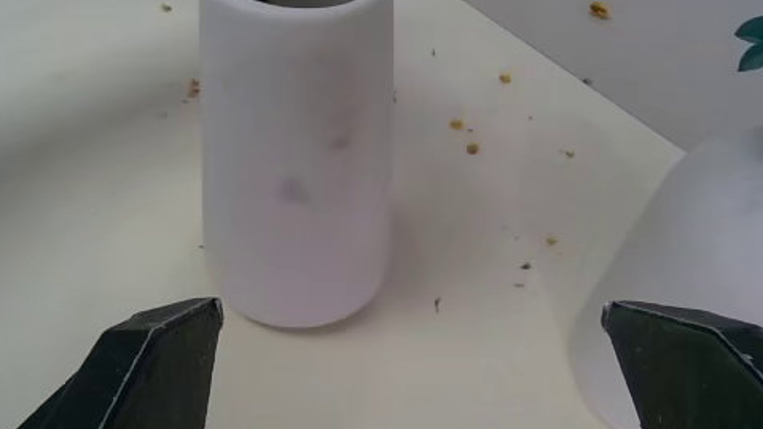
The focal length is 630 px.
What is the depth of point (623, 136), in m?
0.383
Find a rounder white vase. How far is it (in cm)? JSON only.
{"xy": [295, 66], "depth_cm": 17.5}
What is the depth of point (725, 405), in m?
0.074
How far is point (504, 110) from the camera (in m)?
0.383
